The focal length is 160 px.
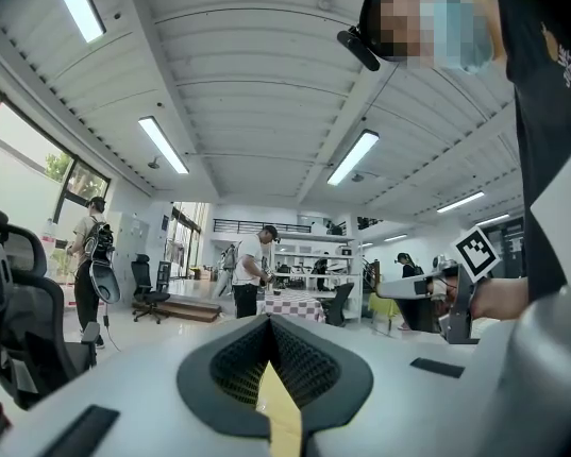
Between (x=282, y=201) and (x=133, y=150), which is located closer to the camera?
(x=133, y=150)

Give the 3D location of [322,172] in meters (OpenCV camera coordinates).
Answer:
(0.750, -1.115, 3.129)

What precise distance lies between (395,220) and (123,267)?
705.0cm

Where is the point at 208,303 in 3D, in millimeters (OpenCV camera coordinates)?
(-1731, 1719, 3174)

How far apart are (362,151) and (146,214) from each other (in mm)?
5013

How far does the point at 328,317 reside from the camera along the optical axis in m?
1.72

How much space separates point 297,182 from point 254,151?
4.192 ft

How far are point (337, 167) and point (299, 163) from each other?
2.479ft

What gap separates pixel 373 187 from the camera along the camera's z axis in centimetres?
354.6

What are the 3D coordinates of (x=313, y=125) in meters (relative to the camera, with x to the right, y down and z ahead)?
(0.400, -1.406, 2.016)

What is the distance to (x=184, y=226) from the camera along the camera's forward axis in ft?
16.78

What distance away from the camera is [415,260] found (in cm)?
492.6

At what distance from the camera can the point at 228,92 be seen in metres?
1.47

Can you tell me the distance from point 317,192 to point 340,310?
285.6 centimetres

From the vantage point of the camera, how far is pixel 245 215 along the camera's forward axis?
5608 mm

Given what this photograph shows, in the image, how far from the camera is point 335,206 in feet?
14.40

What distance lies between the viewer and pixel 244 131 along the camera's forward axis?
2.09 metres

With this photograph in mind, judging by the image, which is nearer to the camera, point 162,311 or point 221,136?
point 221,136

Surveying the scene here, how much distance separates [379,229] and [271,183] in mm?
4381

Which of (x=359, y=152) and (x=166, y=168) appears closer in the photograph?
(x=359, y=152)

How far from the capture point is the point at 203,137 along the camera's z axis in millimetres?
2116

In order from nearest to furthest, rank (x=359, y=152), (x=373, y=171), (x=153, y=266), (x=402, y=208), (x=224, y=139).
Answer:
(x=359, y=152)
(x=224, y=139)
(x=373, y=171)
(x=153, y=266)
(x=402, y=208)

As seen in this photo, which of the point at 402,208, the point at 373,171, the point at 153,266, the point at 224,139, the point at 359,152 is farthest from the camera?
the point at 402,208
